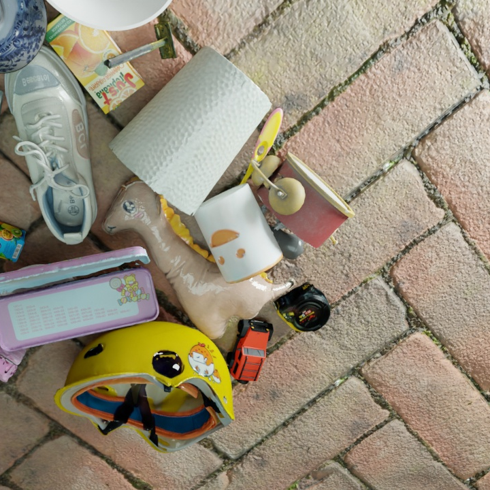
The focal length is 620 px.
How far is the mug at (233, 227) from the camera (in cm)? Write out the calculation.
Edge pixels: (217, 194), (257, 275)
Real span ≈ 11.5 cm
Apparent span = √((257 - 217)² + (275 - 194)²) = 90 px
Distance from the camera = focal length · real span / apparent span = 620 · 11.5 / 90 = 79.2 cm
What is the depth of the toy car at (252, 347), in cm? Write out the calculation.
Edge pixels: (260, 320), (238, 382)
Real span ≈ 9.8 cm
Apparent span = √((260 - 238)² + (382 - 320)²) = 66 px
Distance from the camera = focal length · real span / apparent span = 620 · 9.8 / 66 = 92.1 cm
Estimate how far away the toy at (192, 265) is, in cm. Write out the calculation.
Edge pixels: (107, 213), (259, 312)
Real span ≈ 24.8 cm
Apparent span = √((259 - 107)² + (312 - 213)²) = 181 px
Distance from the camera = focal length · real span / apparent span = 620 · 24.8 / 181 = 85.0 cm
